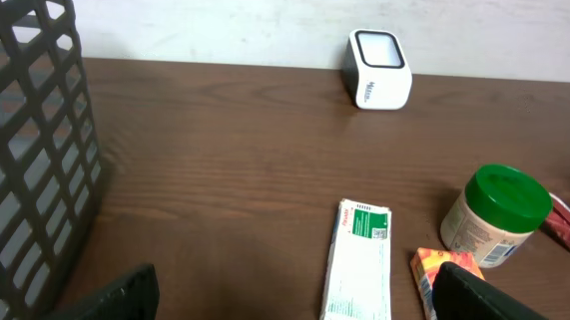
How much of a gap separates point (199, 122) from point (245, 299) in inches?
10.45

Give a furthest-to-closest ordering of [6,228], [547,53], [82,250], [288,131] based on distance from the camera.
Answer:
[547,53] > [288,131] > [82,250] > [6,228]

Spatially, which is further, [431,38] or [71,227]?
[431,38]

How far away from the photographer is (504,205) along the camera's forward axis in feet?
0.86

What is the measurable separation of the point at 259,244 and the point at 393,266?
132 mm

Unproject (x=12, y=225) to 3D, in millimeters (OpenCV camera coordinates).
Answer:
(-148, 36, 179)

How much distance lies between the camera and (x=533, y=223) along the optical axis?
26.0 cm

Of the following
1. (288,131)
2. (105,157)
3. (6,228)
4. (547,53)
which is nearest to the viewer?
(6,228)

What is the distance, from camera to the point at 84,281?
0.27 m

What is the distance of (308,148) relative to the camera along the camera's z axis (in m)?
0.43

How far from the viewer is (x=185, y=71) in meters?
0.56

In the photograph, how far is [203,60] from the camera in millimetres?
595

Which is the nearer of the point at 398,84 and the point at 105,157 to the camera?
the point at 105,157

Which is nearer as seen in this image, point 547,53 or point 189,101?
point 189,101

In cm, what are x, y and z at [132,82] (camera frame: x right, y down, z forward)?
(-24.1, -12.3, 52.0)

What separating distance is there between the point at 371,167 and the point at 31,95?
0.34 metres

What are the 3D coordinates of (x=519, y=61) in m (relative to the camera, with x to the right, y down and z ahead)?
(0.486, -0.205, 0.652)

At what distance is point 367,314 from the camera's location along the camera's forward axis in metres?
0.24

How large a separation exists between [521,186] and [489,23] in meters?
0.45

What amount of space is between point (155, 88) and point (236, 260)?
334 mm

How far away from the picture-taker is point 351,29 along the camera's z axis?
582 mm

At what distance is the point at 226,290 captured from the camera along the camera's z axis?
27.6 cm
